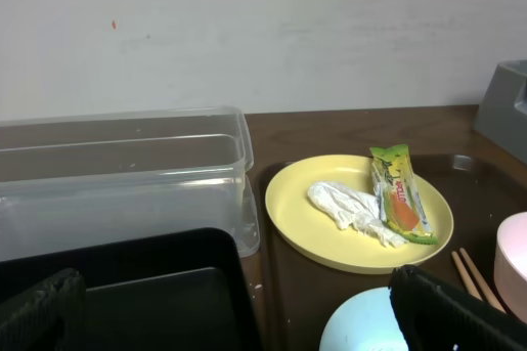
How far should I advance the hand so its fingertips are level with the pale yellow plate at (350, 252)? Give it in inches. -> Roughly 6.9 inches.
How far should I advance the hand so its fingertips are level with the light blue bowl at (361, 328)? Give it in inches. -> Roughly 3.2 inches.
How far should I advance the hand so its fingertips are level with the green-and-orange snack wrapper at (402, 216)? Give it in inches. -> Roughly 7.9 inches.
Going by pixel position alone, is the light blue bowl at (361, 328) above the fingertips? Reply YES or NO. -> NO.
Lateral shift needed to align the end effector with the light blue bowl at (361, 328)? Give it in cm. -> 8.6 centimetres to the right.
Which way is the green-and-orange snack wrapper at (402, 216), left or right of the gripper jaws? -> Right.
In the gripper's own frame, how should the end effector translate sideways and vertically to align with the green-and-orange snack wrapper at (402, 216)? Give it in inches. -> 6.5 inches to the right, 4.5 inches down.
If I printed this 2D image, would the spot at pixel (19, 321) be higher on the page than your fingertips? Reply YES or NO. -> NO.
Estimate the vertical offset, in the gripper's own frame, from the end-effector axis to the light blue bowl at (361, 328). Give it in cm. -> 12.4 centimetres down.
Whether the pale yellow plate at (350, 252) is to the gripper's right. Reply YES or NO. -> YES.
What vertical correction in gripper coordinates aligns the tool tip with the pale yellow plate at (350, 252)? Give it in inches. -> 5.4 inches down.
